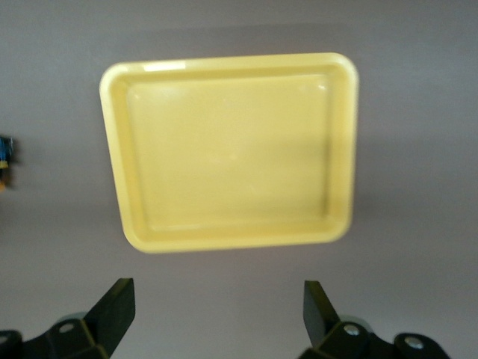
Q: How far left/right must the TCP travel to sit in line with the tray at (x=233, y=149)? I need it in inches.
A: right by 0.1
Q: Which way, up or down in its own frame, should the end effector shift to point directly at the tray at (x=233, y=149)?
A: up
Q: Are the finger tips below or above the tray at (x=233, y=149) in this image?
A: below
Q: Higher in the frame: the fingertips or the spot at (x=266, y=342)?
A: the fingertips
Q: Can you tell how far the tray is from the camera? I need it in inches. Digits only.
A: 16.6
